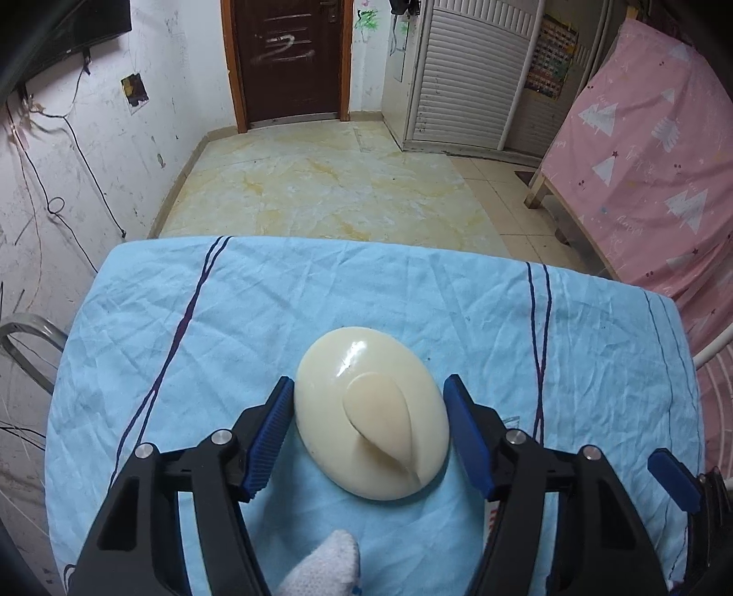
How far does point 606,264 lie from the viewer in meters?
0.959

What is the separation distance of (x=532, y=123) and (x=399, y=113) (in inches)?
40.18

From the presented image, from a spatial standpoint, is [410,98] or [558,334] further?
[410,98]

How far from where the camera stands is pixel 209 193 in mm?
1354

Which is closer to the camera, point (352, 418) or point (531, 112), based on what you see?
point (352, 418)

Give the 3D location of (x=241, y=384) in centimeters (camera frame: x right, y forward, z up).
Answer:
(-6.0, 12.1, -3.4)

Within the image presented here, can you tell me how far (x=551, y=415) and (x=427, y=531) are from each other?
0.291ft

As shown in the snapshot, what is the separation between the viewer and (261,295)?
0.146 meters

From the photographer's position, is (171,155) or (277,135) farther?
(277,135)

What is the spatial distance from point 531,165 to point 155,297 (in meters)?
2.492

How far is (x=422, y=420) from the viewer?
0.103m

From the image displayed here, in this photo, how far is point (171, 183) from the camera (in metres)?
1.268

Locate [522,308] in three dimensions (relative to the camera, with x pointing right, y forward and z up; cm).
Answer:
(9.4, 15.3, 0.2)

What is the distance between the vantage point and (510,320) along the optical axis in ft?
0.489

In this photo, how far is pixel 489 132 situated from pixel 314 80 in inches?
53.14

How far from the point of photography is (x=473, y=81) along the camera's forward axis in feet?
3.911

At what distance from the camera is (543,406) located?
4.89 inches

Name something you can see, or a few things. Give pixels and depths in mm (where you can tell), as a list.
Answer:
- blue striped tablecloth (321, 294): 149 mm
- white metal rail (718, 343)
- raised teardrop knob (367, 413): 88 mm
